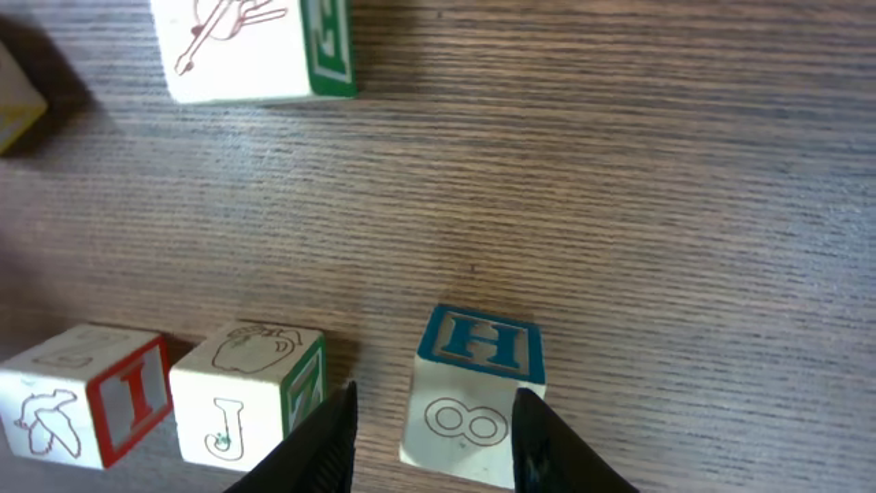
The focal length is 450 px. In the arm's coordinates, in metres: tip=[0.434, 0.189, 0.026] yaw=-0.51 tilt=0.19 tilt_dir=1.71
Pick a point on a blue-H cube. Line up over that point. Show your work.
Blue-H cube: at (471, 397)
Spot straight below the gripper: (435, 394)
Offset right in the image ≈ 0.008 m
Offset up in the image ≈ 0.000 m
Image right, in the arm's axes = (cos(yaw), sin(yaw)) = (cos(-0.51), sin(-0.51)) = (0.873, -0.488)
Image up, in the arm's axes = (-sin(yaw), cos(yaw)) = (0.488, 0.873)
Move = offset right · image right + offset up · image up = 0.008 · (0.873, -0.488) + 0.000 · (0.488, 0.873) = (0.007, -0.004) m
Goal = tip + move = (0.434, 0.189) + (0.007, -0.004) = (0.441, 0.185) m
Length of the move = √(0.007² + (-0.004)²) = 0.008 m
Already lined up (within 0.02 m)? 0.008 < 0.02, so yes
